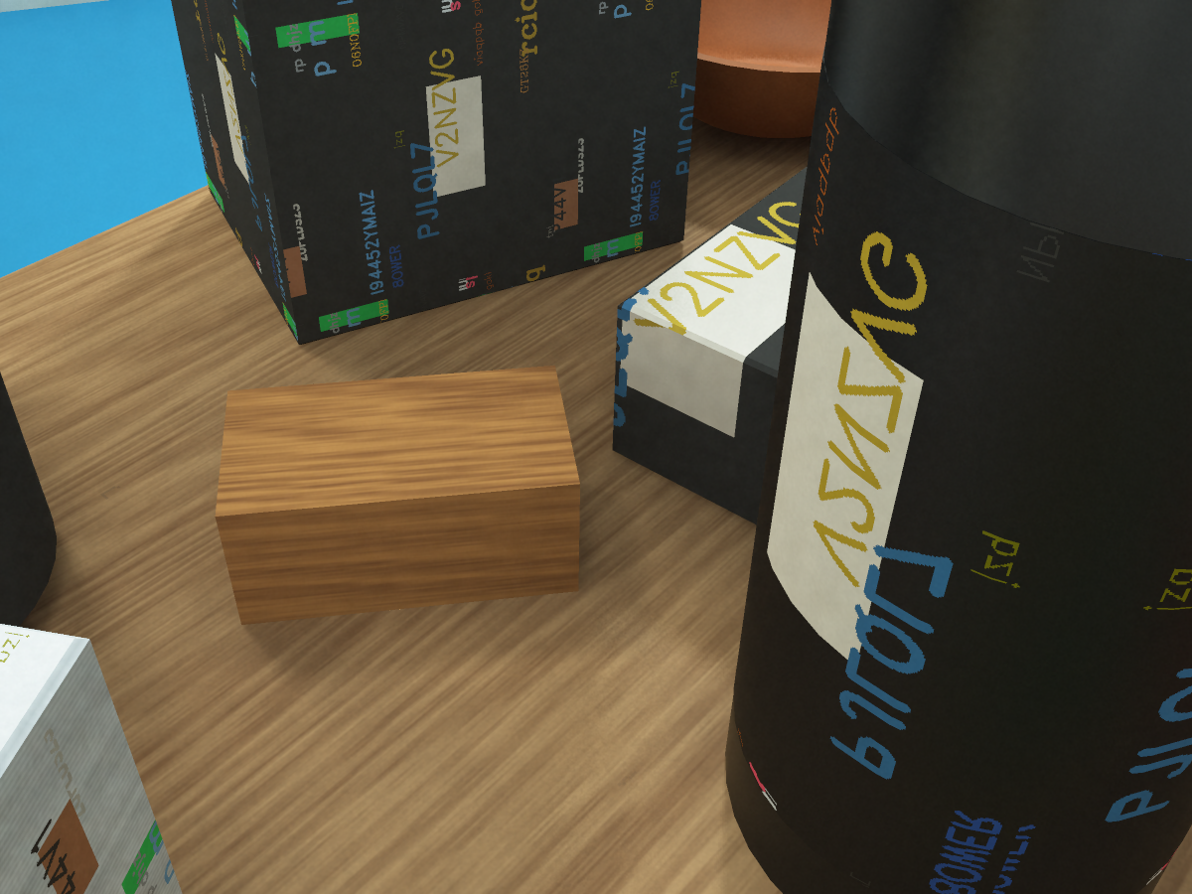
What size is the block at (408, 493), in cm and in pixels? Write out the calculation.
Real size ≈ 5.6 cm
Edge pixels: (216, 509), (578, 479)
Size in the image = √((578 − 216)² + (509 − 479)²) = 363 px
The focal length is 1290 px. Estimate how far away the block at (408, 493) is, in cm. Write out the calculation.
Depth = focal length × real size ÷ size in the image = 1290 × 5.6 ÷ 363 = 19.9 cm
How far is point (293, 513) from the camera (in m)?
0.198
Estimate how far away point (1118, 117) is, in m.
0.093
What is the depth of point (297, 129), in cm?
24.1
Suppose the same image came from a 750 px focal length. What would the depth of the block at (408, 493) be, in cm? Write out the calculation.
Depth = focal length × real size ÷ size in the image = 750 × 5.6 ÷ 363 = 11.6 cm
